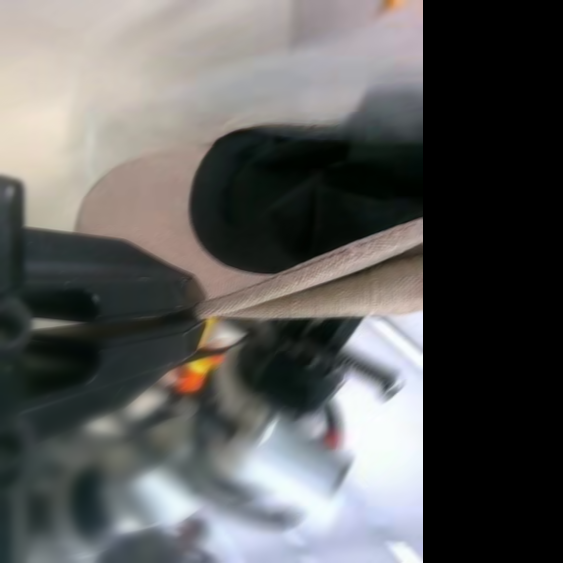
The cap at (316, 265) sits 8 cm from the camera.
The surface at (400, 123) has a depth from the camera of 15 cm.
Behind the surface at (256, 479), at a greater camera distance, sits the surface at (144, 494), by 4 cm.
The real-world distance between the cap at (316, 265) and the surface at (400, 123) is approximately 11 cm.
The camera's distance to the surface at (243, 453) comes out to 18 cm.
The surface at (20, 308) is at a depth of 5 cm.
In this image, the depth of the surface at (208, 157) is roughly 18 cm.
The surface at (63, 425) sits 5 cm from the camera.
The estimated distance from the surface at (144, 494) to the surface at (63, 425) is 20 cm.
